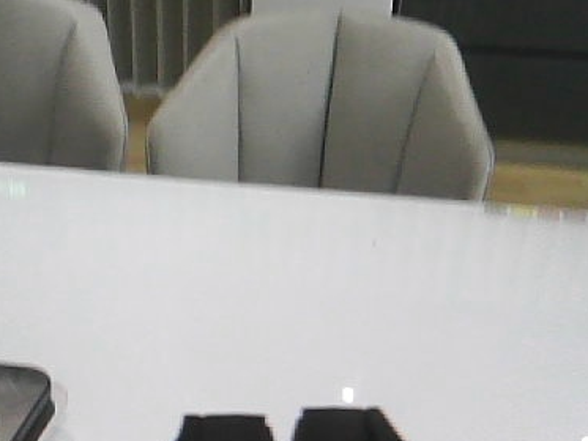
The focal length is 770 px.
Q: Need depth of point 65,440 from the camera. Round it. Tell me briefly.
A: Roughly 18 in from the viewpoint.
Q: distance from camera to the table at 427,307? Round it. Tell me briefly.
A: Around 26 in.
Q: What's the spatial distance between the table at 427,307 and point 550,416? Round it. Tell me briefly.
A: Estimated: 6 in.
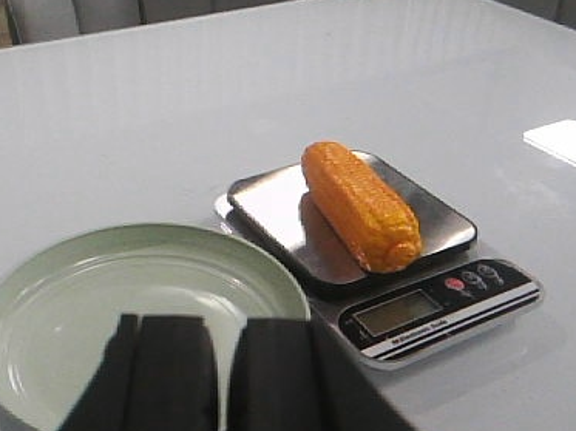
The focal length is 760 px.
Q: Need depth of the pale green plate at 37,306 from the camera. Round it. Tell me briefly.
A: Roughly 19 in from the viewpoint.
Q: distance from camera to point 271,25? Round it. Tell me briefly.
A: Around 39 in.
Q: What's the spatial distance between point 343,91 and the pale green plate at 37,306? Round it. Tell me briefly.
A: Estimated: 18 in.
